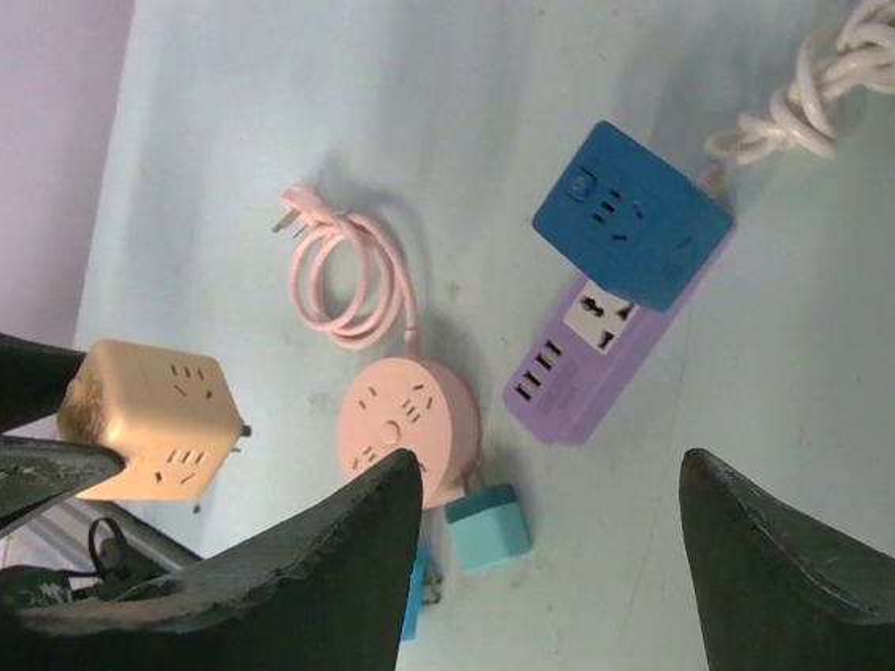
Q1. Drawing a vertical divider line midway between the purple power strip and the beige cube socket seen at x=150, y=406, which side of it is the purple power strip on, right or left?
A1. right

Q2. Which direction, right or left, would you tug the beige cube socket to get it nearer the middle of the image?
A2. right

